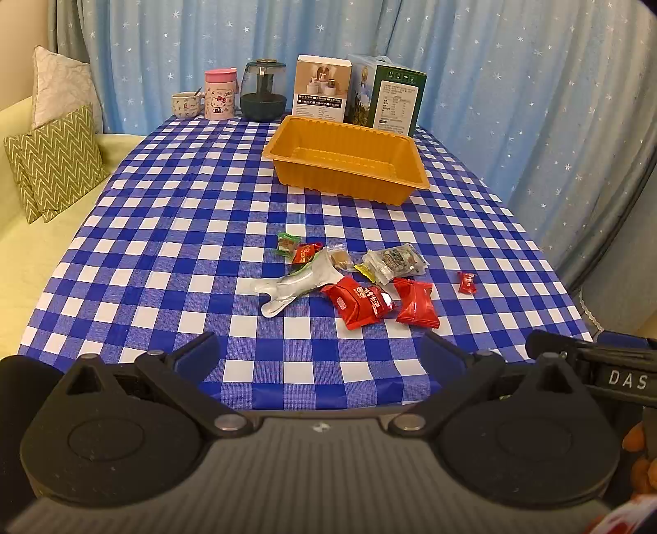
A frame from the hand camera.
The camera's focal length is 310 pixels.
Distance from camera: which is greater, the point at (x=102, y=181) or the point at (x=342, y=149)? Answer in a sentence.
Of the point at (x=102, y=181) and the point at (x=342, y=149), the one sitting further away is the point at (x=102, y=181).
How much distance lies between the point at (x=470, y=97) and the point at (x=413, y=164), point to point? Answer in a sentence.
A straight line from the point at (x=470, y=97) to the point at (x=413, y=164) would be 60.3 cm long.
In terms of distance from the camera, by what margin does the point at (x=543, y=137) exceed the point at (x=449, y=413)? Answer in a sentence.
The extra depth of the point at (x=543, y=137) over the point at (x=449, y=413) is 79.9 cm.
